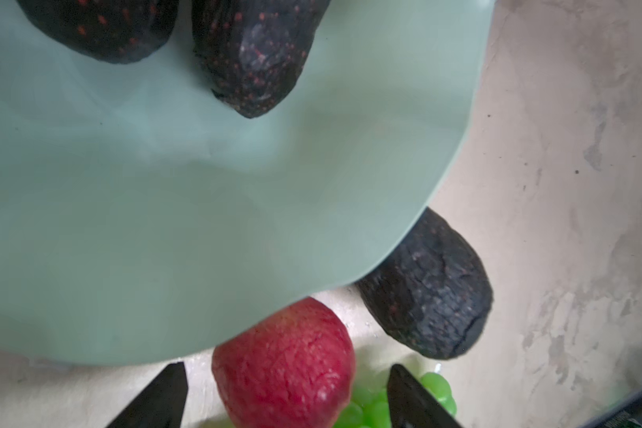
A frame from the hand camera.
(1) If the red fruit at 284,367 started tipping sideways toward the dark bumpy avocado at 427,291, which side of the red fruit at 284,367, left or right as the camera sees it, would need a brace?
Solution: right
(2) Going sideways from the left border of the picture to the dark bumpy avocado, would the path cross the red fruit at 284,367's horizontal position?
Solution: yes
